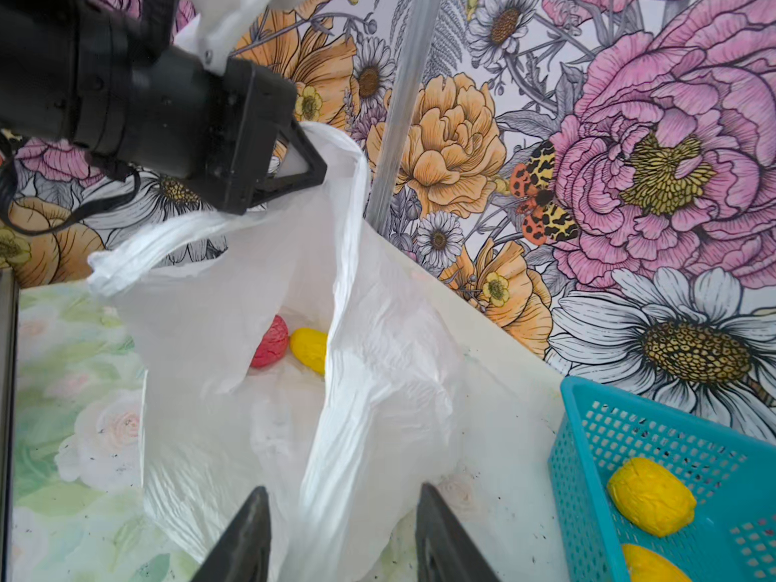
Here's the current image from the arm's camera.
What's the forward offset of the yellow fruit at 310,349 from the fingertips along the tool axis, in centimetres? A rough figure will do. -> Around 33 cm forward.
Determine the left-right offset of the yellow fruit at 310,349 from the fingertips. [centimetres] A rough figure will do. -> Around 4 cm to the left.
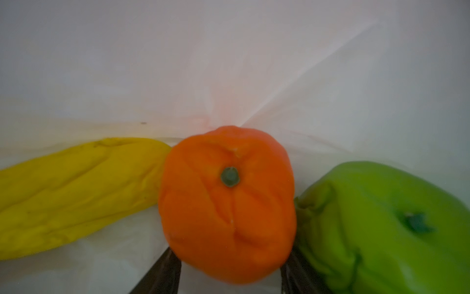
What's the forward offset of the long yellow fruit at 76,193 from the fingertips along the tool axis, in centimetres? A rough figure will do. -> Around 1 cm forward.
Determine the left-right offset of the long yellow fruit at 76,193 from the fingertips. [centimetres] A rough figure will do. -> Around 8 cm to the left.
